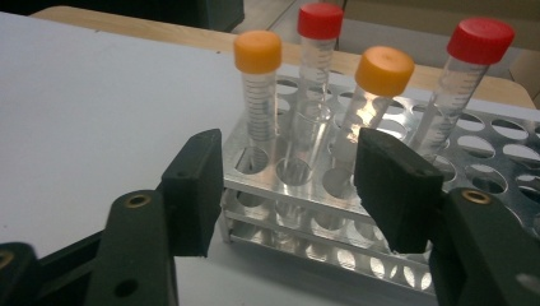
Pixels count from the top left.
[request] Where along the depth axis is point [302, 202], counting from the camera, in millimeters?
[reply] Its depth is about 130mm.
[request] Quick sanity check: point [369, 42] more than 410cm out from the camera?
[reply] no
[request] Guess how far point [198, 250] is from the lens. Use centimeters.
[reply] Point [198, 250] sits about 7.9cm away.
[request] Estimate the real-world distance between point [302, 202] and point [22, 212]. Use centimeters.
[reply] Close to 21.1cm.
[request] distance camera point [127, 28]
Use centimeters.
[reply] Maybe 46.6cm.
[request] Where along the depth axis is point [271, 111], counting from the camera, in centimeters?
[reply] Its depth is about 14.1cm.
